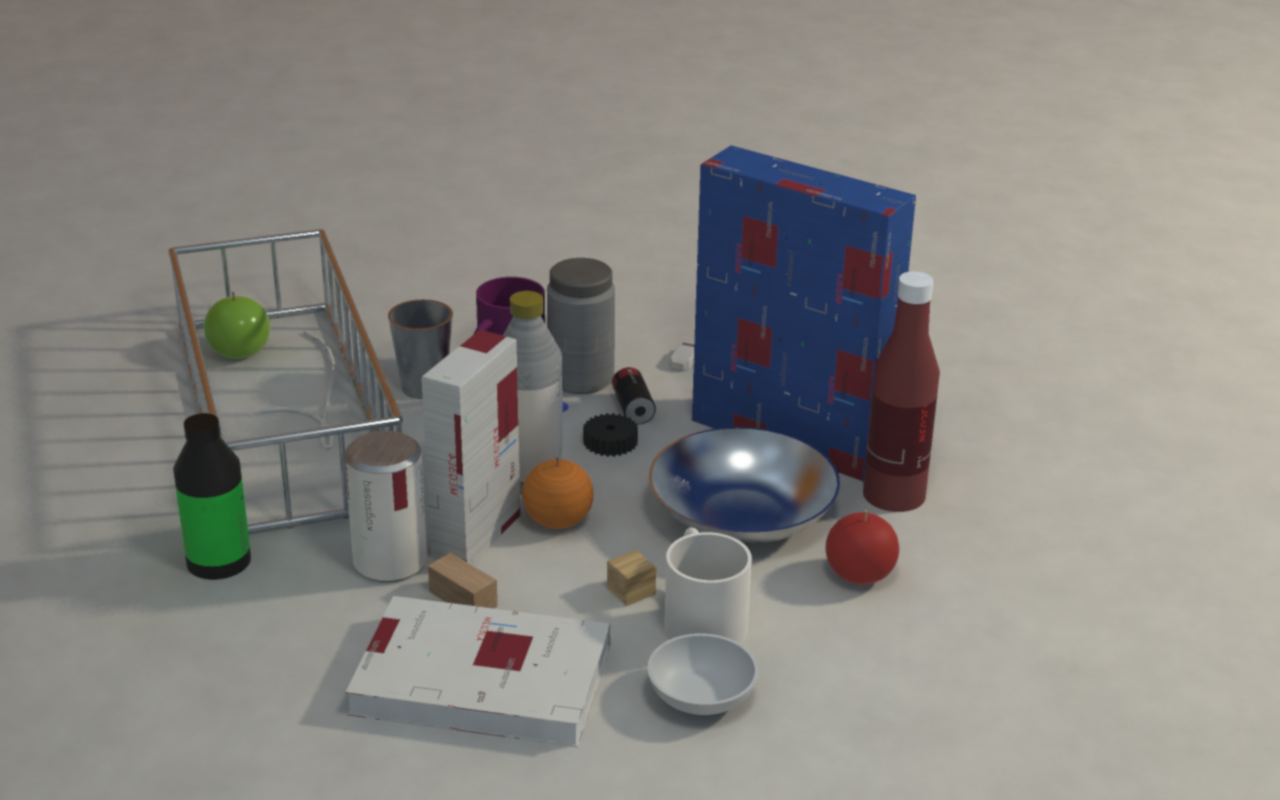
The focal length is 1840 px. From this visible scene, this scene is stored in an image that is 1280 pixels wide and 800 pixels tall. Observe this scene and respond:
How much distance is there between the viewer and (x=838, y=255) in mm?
1680

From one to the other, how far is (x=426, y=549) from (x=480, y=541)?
4.9 cm

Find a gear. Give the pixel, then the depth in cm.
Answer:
(610, 434), 181.3 cm

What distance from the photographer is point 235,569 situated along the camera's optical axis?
163.2cm

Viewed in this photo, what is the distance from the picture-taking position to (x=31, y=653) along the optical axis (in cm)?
153.7

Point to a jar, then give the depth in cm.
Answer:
(583, 322), 186.2 cm

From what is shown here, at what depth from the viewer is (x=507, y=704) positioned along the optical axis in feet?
4.769

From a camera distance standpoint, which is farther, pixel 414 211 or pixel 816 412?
pixel 414 211

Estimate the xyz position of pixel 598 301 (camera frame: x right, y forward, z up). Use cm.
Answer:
(-4.2, 185.6, 9.9)

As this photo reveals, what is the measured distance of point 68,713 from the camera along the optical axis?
147.3 cm

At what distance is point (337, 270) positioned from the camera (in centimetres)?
192.5

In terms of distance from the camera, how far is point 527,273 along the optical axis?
2146 mm

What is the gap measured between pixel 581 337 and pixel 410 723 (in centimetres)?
53.0

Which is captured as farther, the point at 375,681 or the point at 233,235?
the point at 233,235

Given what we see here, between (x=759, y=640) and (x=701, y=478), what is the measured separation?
9.31 inches

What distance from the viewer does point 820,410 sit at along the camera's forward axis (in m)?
1.769

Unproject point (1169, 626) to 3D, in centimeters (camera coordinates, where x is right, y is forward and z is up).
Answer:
(45.8, 159.1, -19.6)

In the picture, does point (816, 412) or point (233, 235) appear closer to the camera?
point (816, 412)

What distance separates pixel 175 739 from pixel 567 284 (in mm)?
626
